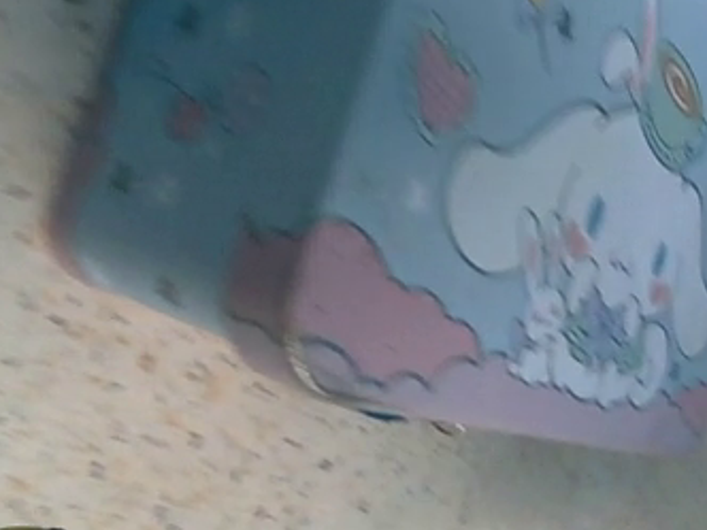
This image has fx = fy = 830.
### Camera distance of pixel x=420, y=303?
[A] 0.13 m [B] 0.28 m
[A]

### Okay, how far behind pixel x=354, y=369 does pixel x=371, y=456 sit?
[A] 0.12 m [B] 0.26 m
[A]

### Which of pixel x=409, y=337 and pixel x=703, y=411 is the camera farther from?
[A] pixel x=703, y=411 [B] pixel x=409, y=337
[A]

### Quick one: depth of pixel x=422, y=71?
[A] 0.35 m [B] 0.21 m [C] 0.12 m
[C]

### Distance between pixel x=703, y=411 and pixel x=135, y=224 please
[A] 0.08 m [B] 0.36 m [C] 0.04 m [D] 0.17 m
[D]

